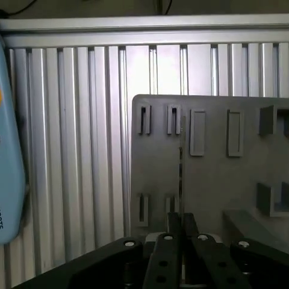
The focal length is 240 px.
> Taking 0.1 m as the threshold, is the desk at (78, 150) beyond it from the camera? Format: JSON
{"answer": true}
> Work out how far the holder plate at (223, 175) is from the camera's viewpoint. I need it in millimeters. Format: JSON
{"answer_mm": 293}
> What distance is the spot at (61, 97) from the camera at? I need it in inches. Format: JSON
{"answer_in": 12.4}
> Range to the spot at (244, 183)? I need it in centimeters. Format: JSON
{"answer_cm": 29.2}
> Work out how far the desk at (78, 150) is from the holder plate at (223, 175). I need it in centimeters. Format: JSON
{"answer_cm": 18.8}
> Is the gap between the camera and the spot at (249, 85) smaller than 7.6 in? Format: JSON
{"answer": false}
